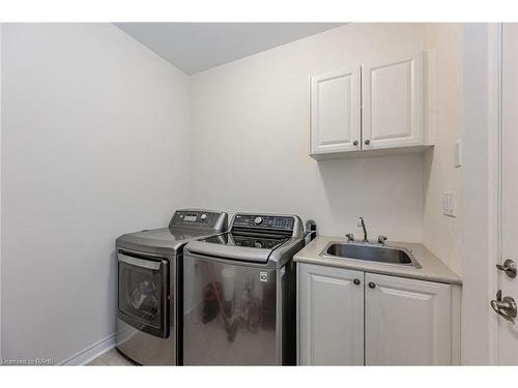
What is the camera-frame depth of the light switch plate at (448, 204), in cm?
114.6
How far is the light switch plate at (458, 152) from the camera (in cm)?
104.5
